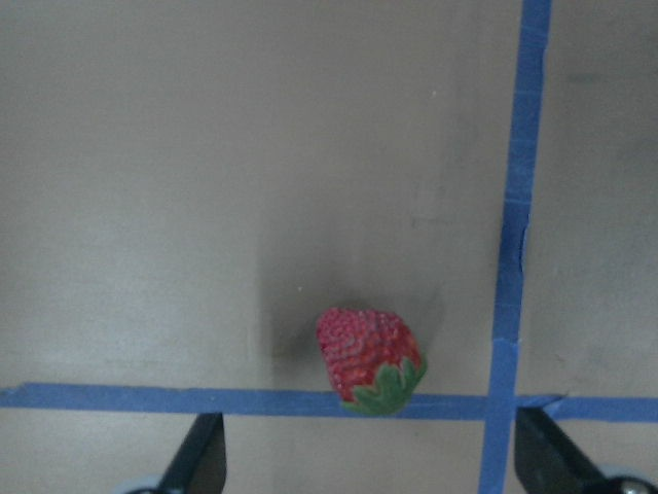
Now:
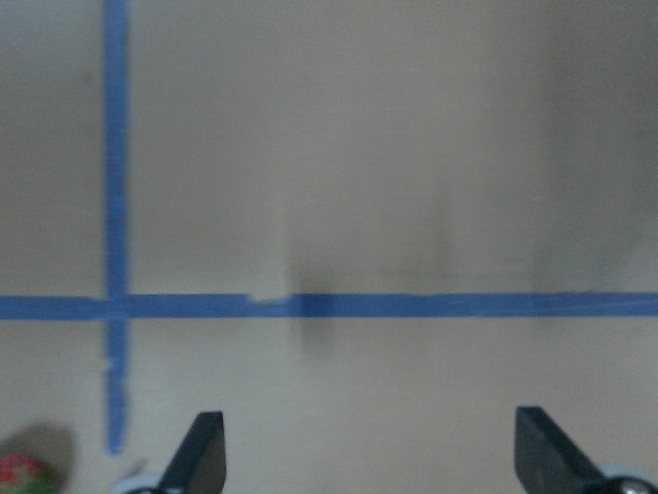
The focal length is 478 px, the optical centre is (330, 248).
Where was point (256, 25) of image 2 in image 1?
out of view
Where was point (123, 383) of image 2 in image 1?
out of view
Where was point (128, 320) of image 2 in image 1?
out of view
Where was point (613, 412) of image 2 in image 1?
out of view
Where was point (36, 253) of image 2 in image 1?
out of view
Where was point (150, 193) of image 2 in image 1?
out of view
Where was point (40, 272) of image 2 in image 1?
out of view
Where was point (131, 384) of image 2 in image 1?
out of view
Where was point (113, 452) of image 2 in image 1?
out of view
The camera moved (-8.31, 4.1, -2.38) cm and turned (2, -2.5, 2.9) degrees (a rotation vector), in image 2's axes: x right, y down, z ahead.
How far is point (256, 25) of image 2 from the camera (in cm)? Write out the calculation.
Match in image 1: out of view, so can't triangulate
Depth ≈ 18.5 cm
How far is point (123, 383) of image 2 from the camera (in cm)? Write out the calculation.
Match in image 1: out of view, so can't triangulate
Depth ≈ 20.0 cm
